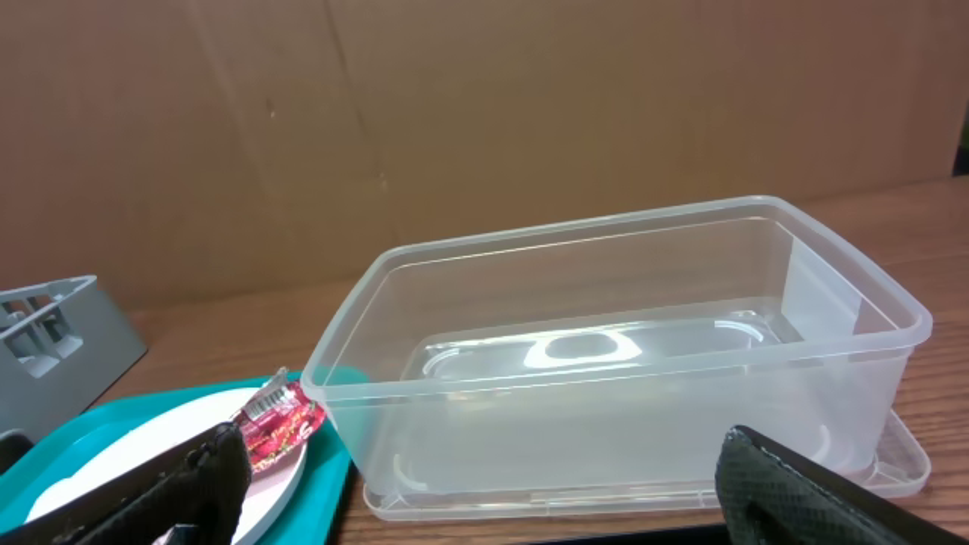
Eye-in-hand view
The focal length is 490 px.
Q: Next: overall length of the tub at (606, 380). I need it in inches.
A: 11.9 inches or so.
Q: From this vantage point, how far off is the tub at (606, 380), in inches?
A: Its depth is about 9.5 inches.
Q: Tell me how far into the scene the wrapper at (276, 424) sits, measured from the camera. I need it in inches.
A: The camera is 13.9 inches from the wrapper at (276, 424).
